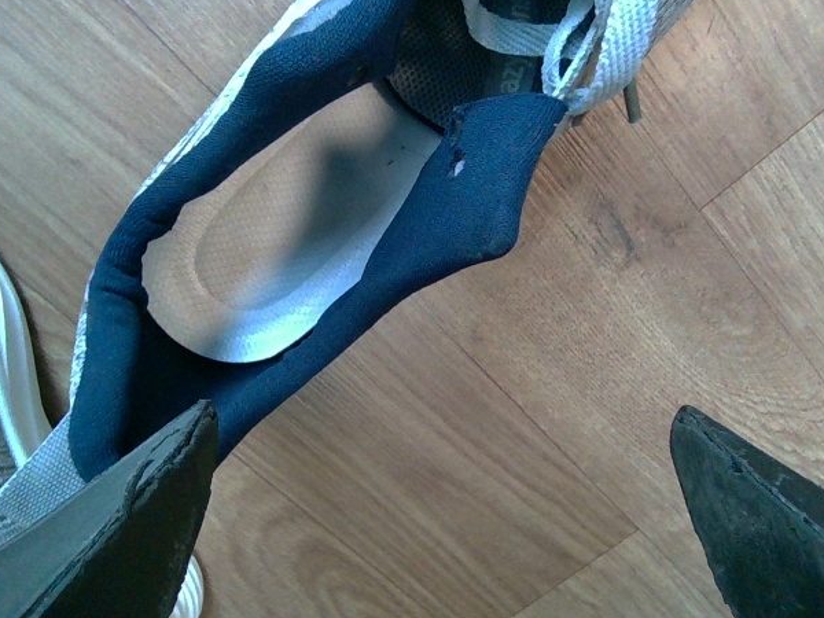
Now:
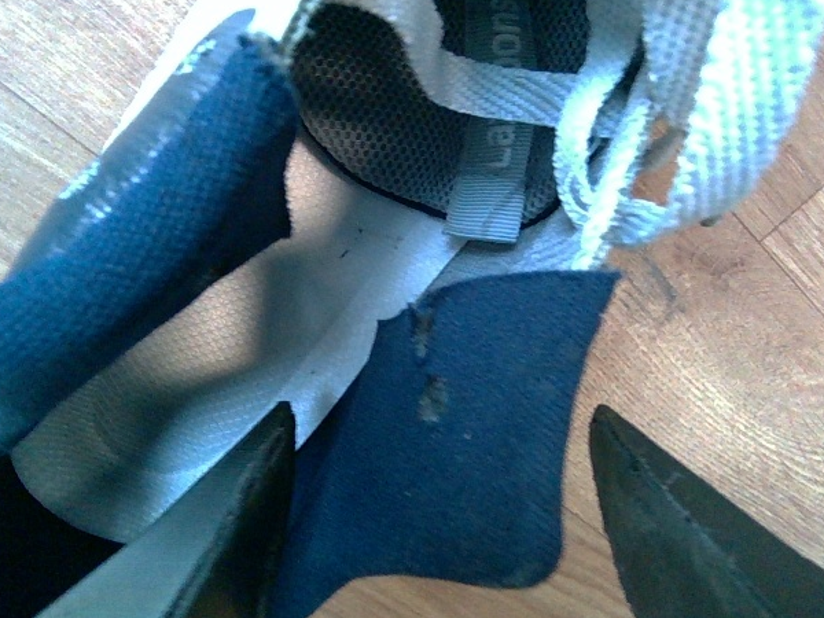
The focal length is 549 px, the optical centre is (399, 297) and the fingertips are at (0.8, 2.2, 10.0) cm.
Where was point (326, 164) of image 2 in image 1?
[386, 96]
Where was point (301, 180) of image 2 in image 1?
[365, 106]
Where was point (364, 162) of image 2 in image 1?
[414, 93]
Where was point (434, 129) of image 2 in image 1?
[468, 73]
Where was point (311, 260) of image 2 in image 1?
[364, 164]
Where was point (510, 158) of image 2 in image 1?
[518, 88]
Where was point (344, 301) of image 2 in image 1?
[385, 198]
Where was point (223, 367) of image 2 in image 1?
[285, 235]
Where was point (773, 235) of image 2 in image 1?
[710, 206]
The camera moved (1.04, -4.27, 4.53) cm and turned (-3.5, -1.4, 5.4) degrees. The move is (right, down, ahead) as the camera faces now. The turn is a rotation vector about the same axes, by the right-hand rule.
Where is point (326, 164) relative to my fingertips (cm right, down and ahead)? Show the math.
In image 1: (386, 96)
Lens distortion: small
Without the rotation = (386, 96) rotated by (3.5, 1.4, -5.4) degrees = (378, 59)
Parallax in y = 59 - 164 = -105 px
Pixels from centre = 59 - 297 = -238 px
Depth = (focal length · move down - pixels from centre · move ahead) / parallax = (549 · (-4.27) - (-238) · 4.53) / (-105) = (-2344.23 - (-1078.14)) / (-105) = -1266.09 / (-105) = 12.1 cm
Right of the camera = (x - centre x) · depth / focal length = (326 - 399) · 12.1 / 549 = -1.6 cm
Down from the camera = (y - centre y) · depth / focal length = (164 - 297) · 12.1 / 549 = -2.9 cm
Offset = (right, down, depth) - fingertips = (-1.6, -2.9, 12.1) - (0.8, 2.2, 10.0) = (-2.4, -5.1, 2.1) cm
Between the fingers? no
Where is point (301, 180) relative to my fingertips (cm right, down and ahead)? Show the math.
In image 1: (365, 106)
Lens distortion: small
Without the rotation = (365, 106) rotated by (3.5, 1.4, -5.4) degrees = (358, 71)
Parallax in y = 71 - 180 = -109 px
Pixels from centre = 71 - 297 = -226 px
Depth = (focal length · move down - pixels from centre · move ahead) / parallax = (549 · (-4.27) - (-226) · 4.53) / (-109) = (-2344.23 - (-1023.78)) / (-109) = -1320.45 / (-109) = 12.1 cm
Right of the camera = (x - centre x) · depth / focal length = (301 - 399) · 12.1 / 549 = -2.2 cm
Down from the camera = (y - centre y) · depth / focal length = (180 - 297) · 12.1 / 549 = -2.6 cm
Offset = (right, down, depth) - fingertips = (-2.2, -2.6, 12.1) - (0.8, 2.2, 10.0) = (-3.0, -4.8, 2.1) cm
Between the fingers? no
